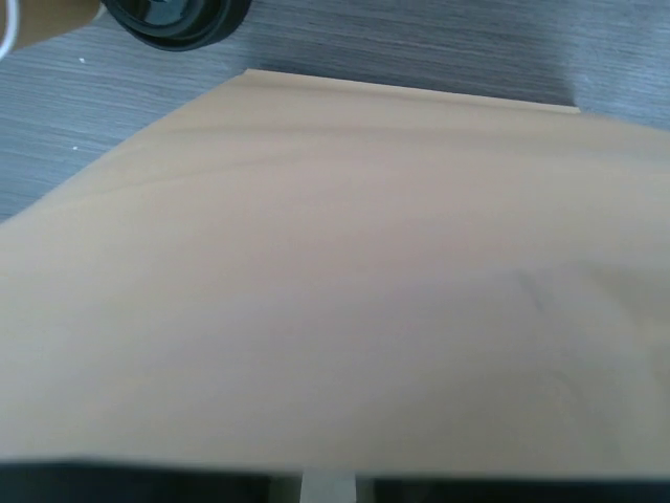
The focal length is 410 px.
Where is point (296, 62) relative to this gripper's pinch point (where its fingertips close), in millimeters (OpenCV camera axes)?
(-23, -140, 114)

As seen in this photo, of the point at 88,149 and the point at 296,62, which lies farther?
the point at 88,149

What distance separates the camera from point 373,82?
0.863 feet

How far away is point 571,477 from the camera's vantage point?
0.029m

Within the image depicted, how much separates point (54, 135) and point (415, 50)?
28.5 cm

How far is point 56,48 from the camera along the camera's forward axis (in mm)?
286

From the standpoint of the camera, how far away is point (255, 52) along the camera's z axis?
0.868ft

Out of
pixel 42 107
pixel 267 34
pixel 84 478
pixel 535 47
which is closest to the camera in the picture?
pixel 84 478

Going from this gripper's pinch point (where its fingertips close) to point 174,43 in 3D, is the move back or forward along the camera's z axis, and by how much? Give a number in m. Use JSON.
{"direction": "forward", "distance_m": 0.092}

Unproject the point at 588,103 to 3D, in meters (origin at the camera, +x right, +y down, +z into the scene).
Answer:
(0.154, -0.090, 0.248)

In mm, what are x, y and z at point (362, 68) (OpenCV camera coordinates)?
(17, -116, 260)

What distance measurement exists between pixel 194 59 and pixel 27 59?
129mm

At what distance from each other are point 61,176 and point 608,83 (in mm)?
412

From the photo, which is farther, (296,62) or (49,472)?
(296,62)

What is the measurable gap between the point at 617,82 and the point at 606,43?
2.4 centimetres

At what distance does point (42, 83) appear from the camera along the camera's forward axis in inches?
11.90

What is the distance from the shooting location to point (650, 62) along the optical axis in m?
0.232

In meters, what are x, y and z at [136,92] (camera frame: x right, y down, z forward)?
(-0.145, -0.114, 0.294)

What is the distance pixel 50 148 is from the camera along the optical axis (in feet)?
1.090

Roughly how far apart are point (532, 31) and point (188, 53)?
0.707 ft

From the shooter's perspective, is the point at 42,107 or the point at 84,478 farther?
the point at 42,107

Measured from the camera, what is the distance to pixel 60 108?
31.1 centimetres

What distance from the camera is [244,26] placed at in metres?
0.258

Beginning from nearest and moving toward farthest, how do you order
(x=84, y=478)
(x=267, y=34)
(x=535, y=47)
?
(x=84, y=478)
(x=535, y=47)
(x=267, y=34)

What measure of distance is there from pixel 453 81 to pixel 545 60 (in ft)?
0.174

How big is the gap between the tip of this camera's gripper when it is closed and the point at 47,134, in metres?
0.310

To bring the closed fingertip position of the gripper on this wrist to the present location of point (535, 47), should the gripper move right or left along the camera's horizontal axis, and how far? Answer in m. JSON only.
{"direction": "right", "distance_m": 0.119}
